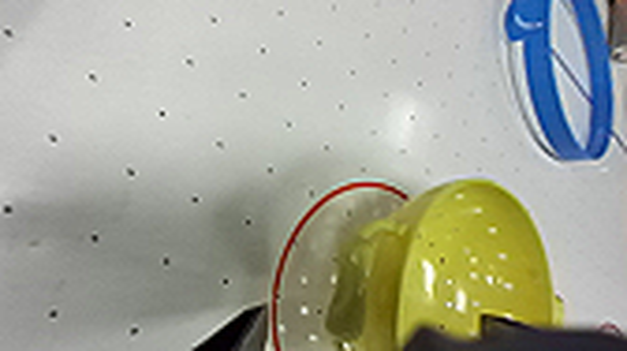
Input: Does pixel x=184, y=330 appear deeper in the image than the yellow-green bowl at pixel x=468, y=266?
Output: No.
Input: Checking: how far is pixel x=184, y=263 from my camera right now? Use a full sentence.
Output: Seen from the camera, pixel x=184, y=263 lies at a depth of 5.3 in.
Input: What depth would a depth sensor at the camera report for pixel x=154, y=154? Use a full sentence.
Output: Relative to the camera, pixel x=154, y=154 sits at a depth of 5.2 in.
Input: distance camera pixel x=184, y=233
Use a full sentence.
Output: The distance between the camera and pixel x=184, y=233 comes out to 5.3 in.
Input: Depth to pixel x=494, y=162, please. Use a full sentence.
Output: In this image, the depth of pixel x=494, y=162 is roughly 10.5 in.
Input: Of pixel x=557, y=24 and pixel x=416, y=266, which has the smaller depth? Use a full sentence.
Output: Of pixel x=557, y=24 and pixel x=416, y=266, nearest the camera position is pixel x=416, y=266.
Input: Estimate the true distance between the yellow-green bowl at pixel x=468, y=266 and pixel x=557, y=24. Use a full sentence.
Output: The estimated distance from pixel x=557, y=24 to the yellow-green bowl at pixel x=468, y=266 is 13.1 in.
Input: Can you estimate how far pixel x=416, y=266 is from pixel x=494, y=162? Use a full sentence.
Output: The segment joining pixel x=494, y=162 and pixel x=416, y=266 has a length of 5.0 in.
